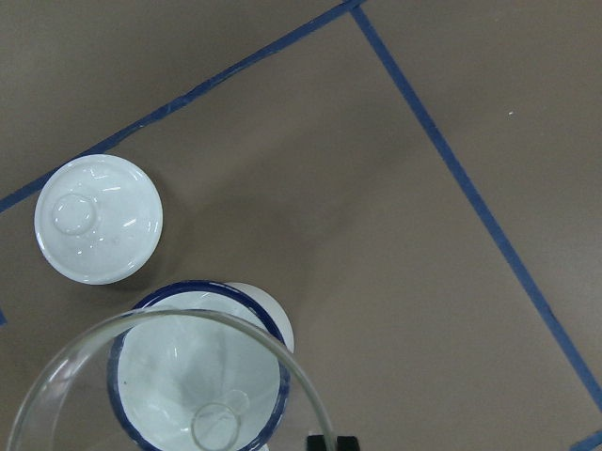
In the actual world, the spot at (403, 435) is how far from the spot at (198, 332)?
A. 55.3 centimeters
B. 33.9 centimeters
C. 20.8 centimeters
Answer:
C
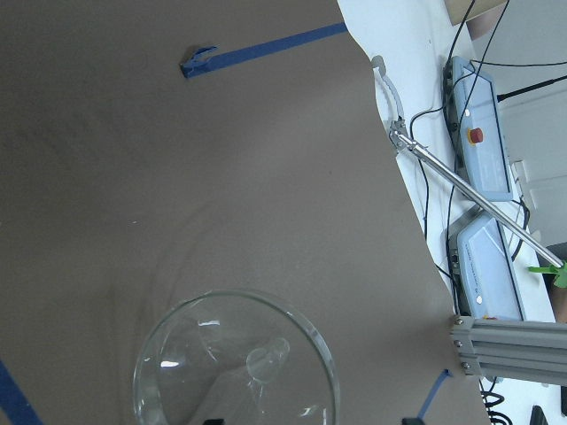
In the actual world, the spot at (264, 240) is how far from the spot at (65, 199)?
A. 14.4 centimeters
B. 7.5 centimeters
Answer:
A
